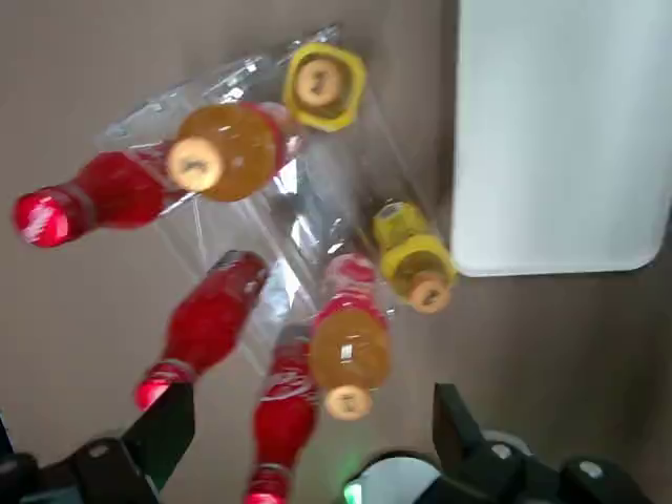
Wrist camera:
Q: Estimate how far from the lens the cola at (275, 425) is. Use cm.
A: ~30.0 cm
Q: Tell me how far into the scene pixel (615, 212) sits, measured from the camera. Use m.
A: ~0.514 m
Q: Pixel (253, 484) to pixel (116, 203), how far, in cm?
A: ~19.0 cm
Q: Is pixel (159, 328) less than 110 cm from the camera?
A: yes
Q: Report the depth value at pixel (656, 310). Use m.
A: ~0.559 m
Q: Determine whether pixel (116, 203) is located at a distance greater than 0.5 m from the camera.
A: no
